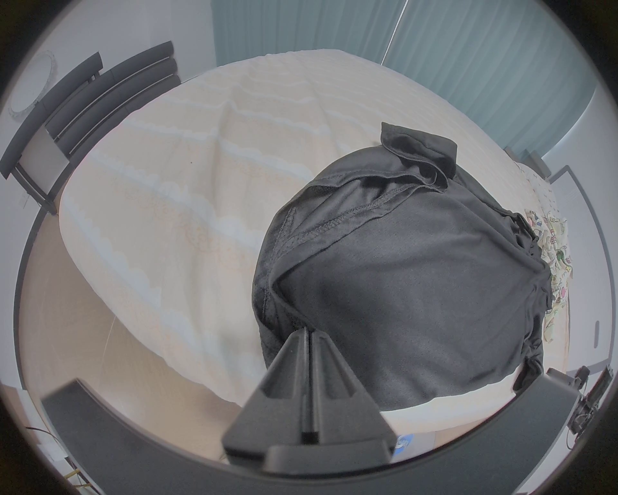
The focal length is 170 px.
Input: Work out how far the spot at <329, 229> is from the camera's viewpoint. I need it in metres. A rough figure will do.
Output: about 0.12 metres
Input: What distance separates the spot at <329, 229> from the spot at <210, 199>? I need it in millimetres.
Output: about 95 millimetres
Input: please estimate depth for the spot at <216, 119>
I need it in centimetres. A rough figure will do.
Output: about 16 centimetres
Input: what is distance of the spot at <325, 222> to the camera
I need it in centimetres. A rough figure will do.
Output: about 12 centimetres
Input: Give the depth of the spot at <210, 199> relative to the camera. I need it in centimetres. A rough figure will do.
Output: about 12 centimetres
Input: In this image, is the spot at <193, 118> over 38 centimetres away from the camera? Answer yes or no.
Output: no
